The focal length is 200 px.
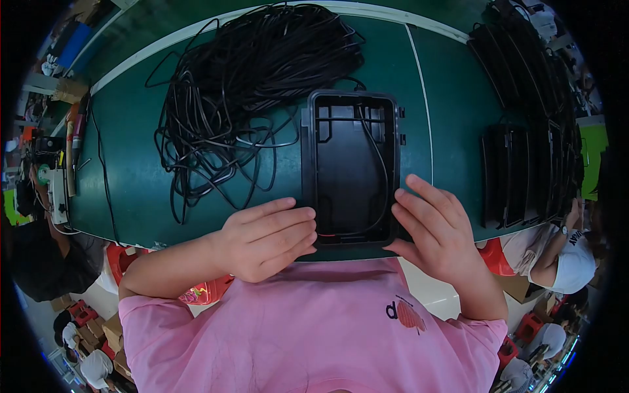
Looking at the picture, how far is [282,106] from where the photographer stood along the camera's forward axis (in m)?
0.253

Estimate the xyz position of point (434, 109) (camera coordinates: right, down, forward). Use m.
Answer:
(0.200, -0.137, 0.246)

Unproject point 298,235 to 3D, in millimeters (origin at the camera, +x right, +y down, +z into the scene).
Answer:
(-8, 37, 190)

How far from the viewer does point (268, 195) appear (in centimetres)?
26.8

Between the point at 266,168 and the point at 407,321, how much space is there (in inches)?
10.10

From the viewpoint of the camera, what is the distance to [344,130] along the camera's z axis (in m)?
0.228

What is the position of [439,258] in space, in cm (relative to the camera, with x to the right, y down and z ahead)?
(13.6, 6.3, 16.6)

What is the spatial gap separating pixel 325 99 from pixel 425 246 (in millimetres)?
200

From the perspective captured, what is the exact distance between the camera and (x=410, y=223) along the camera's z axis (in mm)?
189

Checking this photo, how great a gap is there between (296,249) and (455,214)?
0.172 meters

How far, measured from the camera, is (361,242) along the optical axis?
227 mm

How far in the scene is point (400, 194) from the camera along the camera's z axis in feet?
0.658

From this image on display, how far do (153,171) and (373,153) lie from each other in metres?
0.346

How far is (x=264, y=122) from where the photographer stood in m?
0.257

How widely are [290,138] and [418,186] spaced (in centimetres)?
16.9

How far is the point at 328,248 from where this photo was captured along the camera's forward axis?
0.230 metres

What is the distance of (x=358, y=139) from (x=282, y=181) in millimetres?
112

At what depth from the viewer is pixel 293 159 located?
0.261 metres
